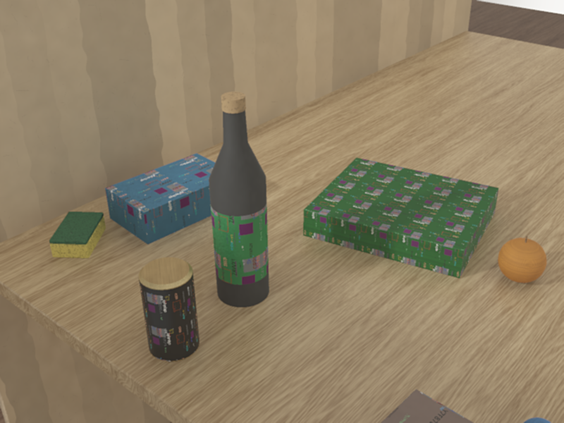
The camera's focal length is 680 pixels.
Between the box seen at (163, 199) and point (283, 323), the object deeper in the scene is the box seen at (163, 199).
In this image, the depth of the can seen at (169, 309) is roughly 32.4 in.
Between the bottle seen at (239, 212) and point (447, 272), the one that comes first in depth is the bottle seen at (239, 212).
The distance between the lens and point (414, 208) is 43.3 in.
A straight line from the box seen at (163, 199) to the can seen at (169, 309) would be 12.9 in long.
Point (18, 66) lies at roughly 41.1 in from the camera.
The actual distance between the bottle seen at (239, 212) and point (447, 272) is close to 13.6 in.
